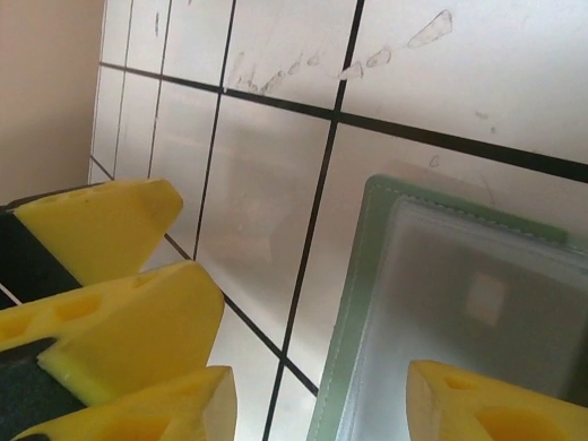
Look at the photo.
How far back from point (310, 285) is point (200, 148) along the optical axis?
87mm.
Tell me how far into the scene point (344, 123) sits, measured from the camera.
158mm.
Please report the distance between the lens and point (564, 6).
97mm.
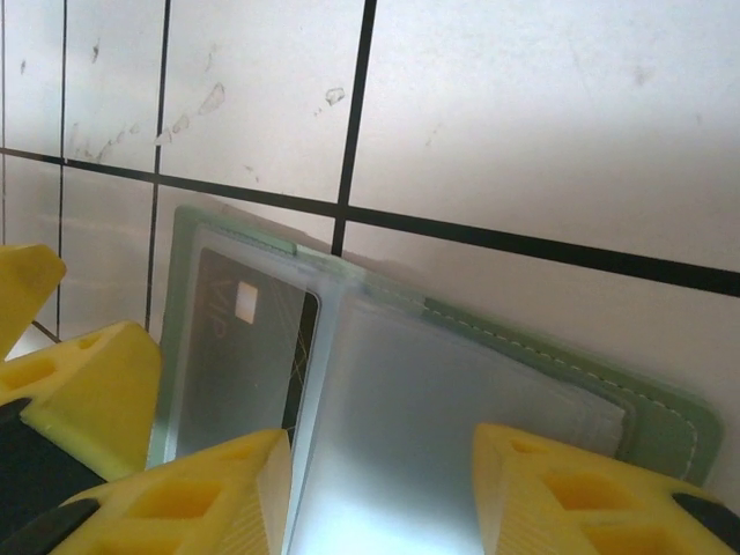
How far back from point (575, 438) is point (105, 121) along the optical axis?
117mm.
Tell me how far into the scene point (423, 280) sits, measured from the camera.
108mm.
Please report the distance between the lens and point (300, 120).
130mm.
